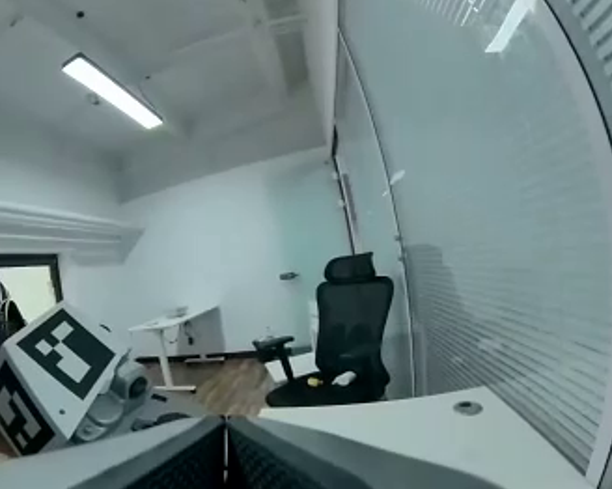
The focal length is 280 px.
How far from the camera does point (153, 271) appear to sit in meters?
3.438

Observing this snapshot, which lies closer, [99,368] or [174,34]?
[99,368]

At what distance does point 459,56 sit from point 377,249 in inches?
52.48

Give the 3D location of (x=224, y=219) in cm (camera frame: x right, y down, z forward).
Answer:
(-99.7, -32.7, 343.1)

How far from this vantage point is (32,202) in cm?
207.0

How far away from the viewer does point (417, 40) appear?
73.5cm

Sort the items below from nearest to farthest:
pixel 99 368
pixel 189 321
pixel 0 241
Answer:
1. pixel 99 368
2. pixel 0 241
3. pixel 189 321

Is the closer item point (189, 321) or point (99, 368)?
point (99, 368)

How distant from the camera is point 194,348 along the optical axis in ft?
11.002

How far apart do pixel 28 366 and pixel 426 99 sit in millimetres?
1007

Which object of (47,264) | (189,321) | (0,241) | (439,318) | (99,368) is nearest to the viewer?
(99,368)

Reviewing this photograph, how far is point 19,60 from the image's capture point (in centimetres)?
143.0

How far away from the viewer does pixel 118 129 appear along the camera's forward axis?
3.031m

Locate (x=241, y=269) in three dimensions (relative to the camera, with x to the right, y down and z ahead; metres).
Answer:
(-0.776, 0.305, 3.377)

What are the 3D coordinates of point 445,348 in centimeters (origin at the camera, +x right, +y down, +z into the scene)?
(50.7, 35.2, 96.5)

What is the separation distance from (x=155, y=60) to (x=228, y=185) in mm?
1661

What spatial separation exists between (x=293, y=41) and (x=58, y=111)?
105.27 inches

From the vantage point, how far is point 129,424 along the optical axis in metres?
0.144

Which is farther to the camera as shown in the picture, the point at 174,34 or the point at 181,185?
the point at 181,185

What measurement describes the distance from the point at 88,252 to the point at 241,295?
2.089 meters

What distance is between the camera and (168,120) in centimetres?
311.1

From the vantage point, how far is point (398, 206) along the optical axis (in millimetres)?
1329

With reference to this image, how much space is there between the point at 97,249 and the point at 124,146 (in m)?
1.535
